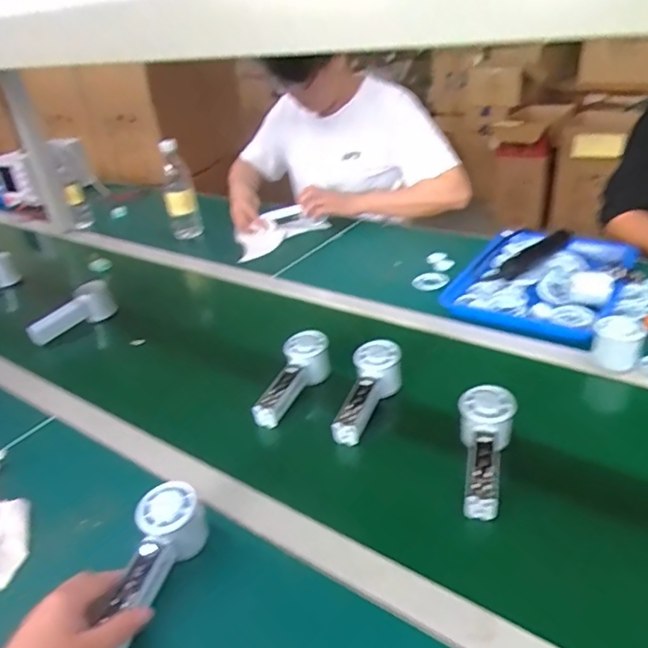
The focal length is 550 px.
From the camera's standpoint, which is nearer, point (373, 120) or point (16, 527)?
point (16, 527)

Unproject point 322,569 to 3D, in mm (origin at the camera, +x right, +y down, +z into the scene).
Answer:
(-2, 238, 530)

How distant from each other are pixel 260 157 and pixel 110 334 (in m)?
0.68

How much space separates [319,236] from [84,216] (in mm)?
653

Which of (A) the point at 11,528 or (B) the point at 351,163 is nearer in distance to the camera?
(A) the point at 11,528

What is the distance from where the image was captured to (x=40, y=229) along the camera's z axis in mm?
1527

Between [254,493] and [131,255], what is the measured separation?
790 mm

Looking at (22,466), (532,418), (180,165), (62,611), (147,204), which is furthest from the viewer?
(147,204)

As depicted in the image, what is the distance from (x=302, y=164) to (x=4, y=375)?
0.84 meters

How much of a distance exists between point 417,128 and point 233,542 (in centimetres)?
102.8

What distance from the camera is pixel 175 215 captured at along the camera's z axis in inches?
50.66

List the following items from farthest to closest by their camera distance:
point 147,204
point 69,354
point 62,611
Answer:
1. point 147,204
2. point 69,354
3. point 62,611

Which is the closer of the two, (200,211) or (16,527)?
(16,527)

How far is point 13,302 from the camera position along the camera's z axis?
3.980 ft

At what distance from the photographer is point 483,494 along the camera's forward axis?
0.55 m

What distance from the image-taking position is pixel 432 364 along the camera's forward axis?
82.5 centimetres

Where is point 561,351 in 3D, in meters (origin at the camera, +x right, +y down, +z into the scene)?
(0.339, 0.040, 0.780)

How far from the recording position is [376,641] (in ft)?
1.65

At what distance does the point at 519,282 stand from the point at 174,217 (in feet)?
2.60

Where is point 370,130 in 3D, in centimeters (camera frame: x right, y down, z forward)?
(11.0, -45.7, 129.3)

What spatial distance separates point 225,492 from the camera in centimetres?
63.1

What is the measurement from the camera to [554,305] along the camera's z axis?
2.851 feet

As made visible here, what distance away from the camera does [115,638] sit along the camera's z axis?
0.44m
